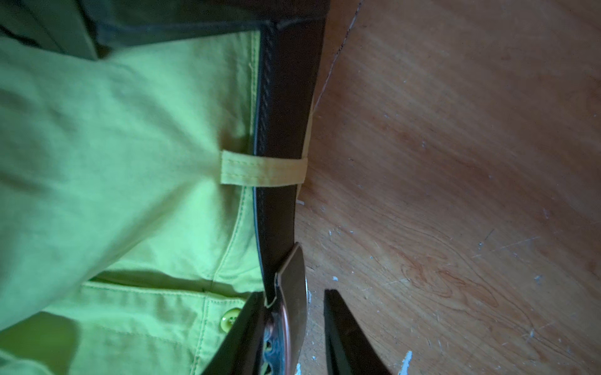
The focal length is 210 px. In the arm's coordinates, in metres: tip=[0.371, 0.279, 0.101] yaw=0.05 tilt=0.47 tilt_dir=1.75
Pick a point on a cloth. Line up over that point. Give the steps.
Cloth: pixel (130, 258)
Going straight down, the gripper lands at: (295, 303)
Gap right in the picture ≈ -0.090 m
Gap up in the picture ≈ 0.013 m
Picture right, in the arm's axes = (cos(yaw), sin(yaw)) = (cos(0.05), sin(0.05)) = (0.999, 0.050)
Picture up, in the arm's axes = (-sin(yaw), cos(yaw)) = (-0.050, 0.999)
Move = gap right × picture right + gap up × picture up = -0.090 × (0.999, 0.050) + 0.013 × (-0.050, 0.999) = (-0.091, 0.008) m
Goal = tip + move = (0.371, 0.279) + (-0.091, 0.008) = (0.280, 0.287) m
Distance to move = √((-0.091)² + 0.008²) = 0.091 m
Lined up already (within 0.02 m)? 0.091 ≥ 0.02, so no
